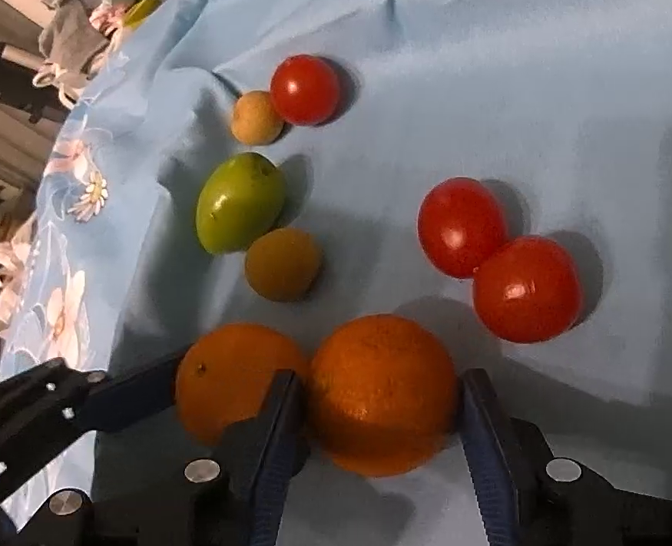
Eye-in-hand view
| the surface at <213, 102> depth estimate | 224 millimetres |
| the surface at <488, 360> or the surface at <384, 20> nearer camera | the surface at <488, 360> |
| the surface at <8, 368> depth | 356 millimetres |
